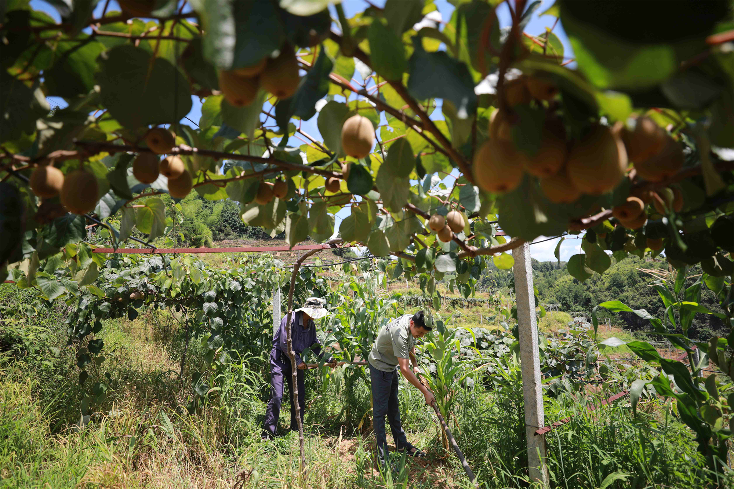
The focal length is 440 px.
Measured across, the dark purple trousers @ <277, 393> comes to 0.38 m.
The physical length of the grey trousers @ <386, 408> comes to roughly 0.87 m.
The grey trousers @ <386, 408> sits 4.27 m from the camera.
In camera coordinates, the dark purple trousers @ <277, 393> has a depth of 4.62 m.
